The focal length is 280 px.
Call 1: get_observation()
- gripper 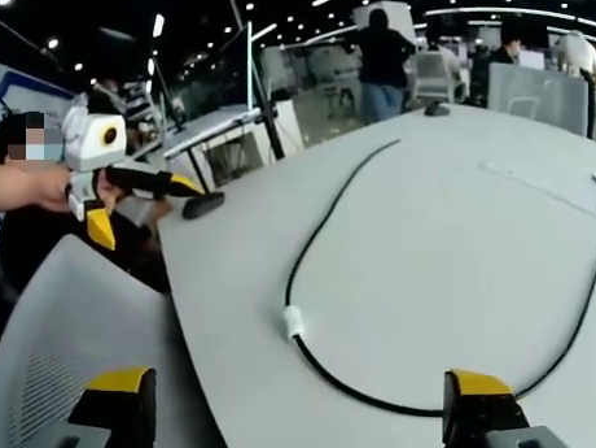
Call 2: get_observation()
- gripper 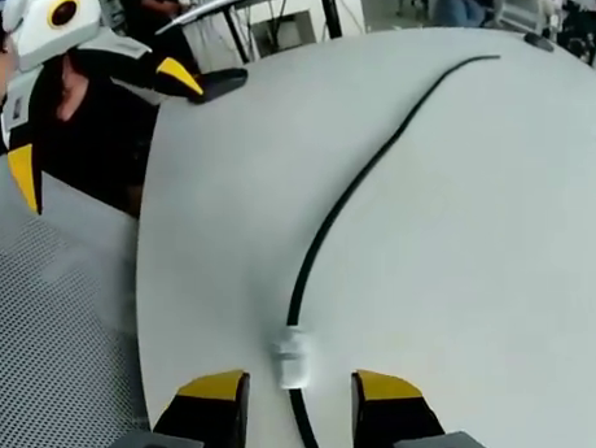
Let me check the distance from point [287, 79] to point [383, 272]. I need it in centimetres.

31.5

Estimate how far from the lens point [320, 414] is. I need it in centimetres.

11.7

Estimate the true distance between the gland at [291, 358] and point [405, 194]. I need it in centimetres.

13.9

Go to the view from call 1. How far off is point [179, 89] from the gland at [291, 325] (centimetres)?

485.4

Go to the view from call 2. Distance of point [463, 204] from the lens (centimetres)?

17.7

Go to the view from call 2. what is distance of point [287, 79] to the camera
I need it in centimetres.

35.7

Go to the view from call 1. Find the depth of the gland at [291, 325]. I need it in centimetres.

24.9

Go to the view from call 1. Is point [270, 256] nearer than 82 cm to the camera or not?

Yes.

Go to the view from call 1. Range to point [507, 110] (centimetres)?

78.3

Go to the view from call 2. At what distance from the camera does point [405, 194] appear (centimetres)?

19.2

